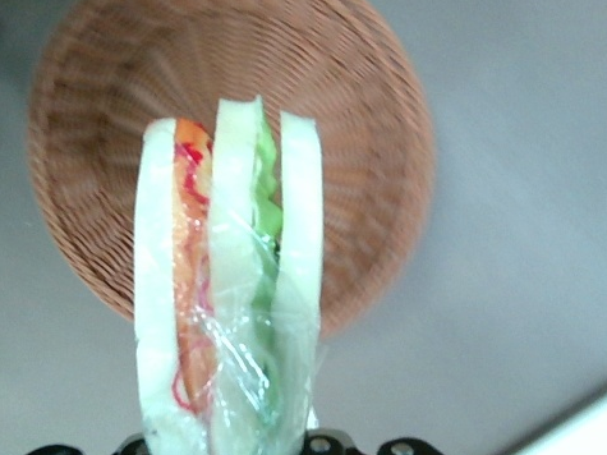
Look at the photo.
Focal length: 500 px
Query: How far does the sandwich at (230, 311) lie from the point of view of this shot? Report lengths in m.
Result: I'd estimate 0.112 m.
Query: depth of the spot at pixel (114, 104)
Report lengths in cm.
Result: I'd say 38.6 cm.
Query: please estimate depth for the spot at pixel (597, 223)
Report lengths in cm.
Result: The depth is 39.4 cm.
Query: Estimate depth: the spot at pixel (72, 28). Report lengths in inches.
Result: 13.2 in or so.
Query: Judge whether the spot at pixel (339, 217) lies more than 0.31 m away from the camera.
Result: yes
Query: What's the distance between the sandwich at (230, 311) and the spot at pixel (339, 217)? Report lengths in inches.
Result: I'd say 11.5 in.
